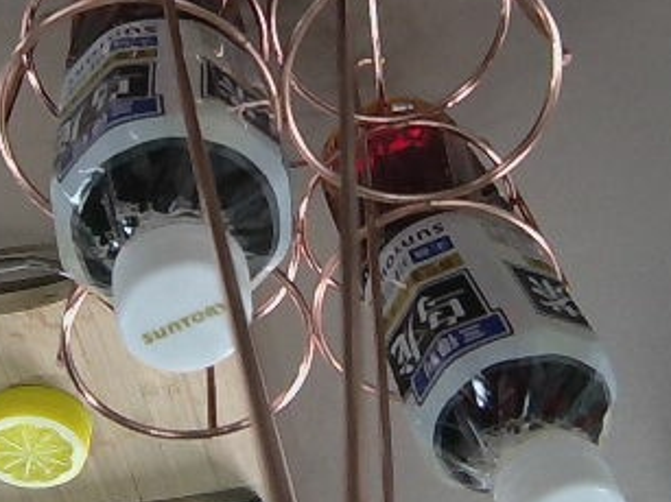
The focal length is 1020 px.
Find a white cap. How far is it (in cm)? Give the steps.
Pixel: (169, 293)
Edge pixels: (152, 228), (186, 370)
Span in the image = √((186 - 152)² + (370 - 228)²) = 146 px
Physical span ≈ 3.7 cm
Depth = focal length · physical span / span in the image = 1020 · 3.7 / 146 = 25.8 cm
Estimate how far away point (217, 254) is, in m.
0.245
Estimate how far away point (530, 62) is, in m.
0.448
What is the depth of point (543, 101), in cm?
45.9
